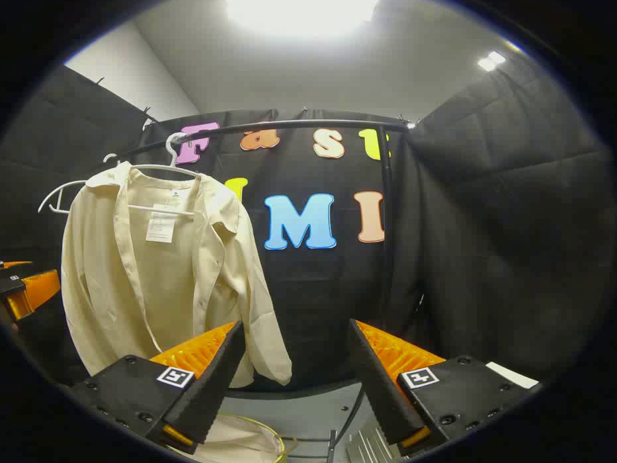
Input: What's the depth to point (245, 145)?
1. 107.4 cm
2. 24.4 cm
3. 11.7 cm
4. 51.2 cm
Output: 1.
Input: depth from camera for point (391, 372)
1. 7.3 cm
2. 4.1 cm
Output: 1.
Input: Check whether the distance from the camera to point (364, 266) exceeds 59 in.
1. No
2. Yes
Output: 1.
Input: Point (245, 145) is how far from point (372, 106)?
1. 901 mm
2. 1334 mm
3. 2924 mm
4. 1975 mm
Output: 4.
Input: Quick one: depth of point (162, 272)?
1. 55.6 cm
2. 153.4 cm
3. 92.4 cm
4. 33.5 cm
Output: 4.
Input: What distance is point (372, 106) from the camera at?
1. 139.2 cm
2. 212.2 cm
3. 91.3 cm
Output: 2.
